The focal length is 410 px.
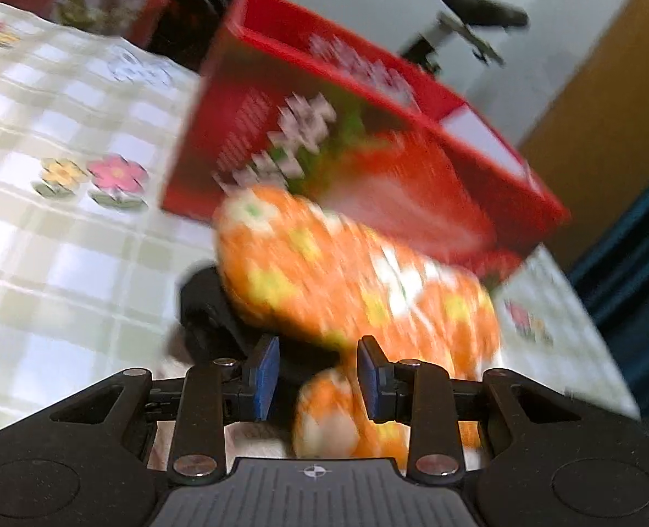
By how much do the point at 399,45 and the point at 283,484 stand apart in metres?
1.34

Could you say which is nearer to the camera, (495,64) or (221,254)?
(221,254)

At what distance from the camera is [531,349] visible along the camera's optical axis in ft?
1.26

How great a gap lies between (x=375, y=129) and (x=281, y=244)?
0.327 ft

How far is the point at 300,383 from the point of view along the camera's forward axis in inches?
6.43

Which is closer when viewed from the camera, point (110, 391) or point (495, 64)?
point (110, 391)

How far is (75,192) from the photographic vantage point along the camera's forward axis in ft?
0.73

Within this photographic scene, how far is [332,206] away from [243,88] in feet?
0.33

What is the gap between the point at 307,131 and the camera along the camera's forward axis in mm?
228

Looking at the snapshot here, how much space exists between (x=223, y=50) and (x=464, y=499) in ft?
0.70

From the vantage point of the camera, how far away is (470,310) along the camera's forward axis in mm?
202

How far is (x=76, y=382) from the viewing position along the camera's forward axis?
15.5cm

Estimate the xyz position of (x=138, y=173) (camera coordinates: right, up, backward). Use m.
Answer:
(-0.132, 0.064, -0.267)

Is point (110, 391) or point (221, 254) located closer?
point (110, 391)

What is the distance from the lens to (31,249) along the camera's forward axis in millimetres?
182

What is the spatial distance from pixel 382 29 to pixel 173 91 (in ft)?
3.29

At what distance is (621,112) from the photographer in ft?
2.06

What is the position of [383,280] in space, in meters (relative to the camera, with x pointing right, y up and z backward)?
(0.028, -0.008, -0.195)

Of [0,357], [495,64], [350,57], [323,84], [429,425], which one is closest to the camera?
[429,425]

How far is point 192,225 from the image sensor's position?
0.26 m

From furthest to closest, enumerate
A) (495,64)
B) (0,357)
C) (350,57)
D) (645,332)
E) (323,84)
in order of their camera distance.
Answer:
1. (495,64)
2. (645,332)
3. (350,57)
4. (323,84)
5. (0,357)

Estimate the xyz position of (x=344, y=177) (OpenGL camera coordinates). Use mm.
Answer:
(13, 54, -254)

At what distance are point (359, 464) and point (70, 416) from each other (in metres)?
0.06
